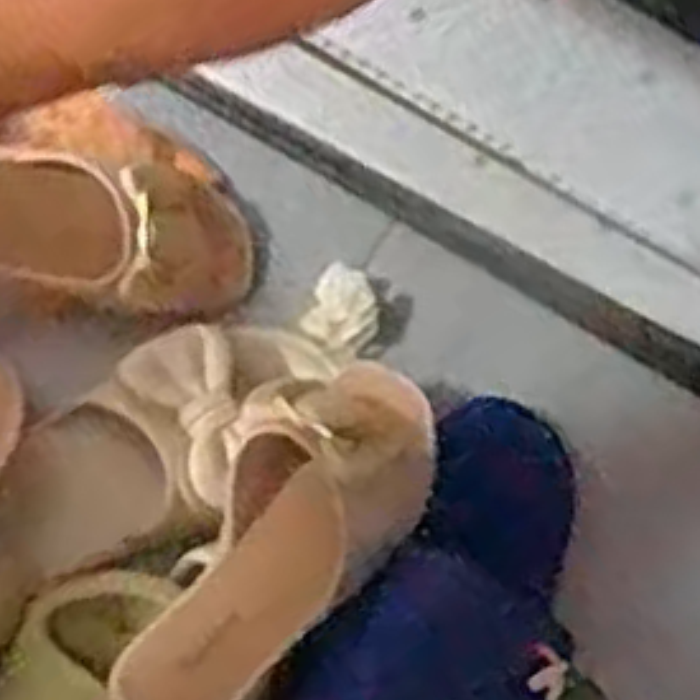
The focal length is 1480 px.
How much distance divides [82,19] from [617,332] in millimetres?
560

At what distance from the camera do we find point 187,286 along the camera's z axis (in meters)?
0.81

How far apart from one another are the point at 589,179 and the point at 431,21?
0.318 feet

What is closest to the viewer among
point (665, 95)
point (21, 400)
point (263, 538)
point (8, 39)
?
point (8, 39)

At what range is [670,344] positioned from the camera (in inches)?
30.82

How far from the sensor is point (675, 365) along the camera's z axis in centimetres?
78.6

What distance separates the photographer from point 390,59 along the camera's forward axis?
2.094 ft

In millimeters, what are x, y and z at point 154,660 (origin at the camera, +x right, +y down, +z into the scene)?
(-91, 144, 682)

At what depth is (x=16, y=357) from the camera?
0.80 metres

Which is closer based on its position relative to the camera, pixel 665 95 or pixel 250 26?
pixel 250 26

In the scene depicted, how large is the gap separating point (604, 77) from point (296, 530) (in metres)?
0.25

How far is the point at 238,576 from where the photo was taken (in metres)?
0.69

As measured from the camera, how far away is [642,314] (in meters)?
0.78

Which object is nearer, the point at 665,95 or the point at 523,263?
the point at 665,95

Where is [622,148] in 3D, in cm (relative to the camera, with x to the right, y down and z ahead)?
(11.4, -8.4, 62.3)

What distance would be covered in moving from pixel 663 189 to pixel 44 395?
13.99 inches

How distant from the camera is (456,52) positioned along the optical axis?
0.64 meters

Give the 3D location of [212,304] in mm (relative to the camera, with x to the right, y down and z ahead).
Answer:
(-77, -25, 825)

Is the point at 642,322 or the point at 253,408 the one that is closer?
the point at 253,408

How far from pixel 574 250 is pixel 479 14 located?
0.606 feet

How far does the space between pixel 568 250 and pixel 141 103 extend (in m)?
0.27

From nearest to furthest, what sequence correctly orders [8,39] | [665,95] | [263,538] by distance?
[8,39] → [665,95] → [263,538]

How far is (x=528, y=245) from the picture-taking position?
79.4 centimetres
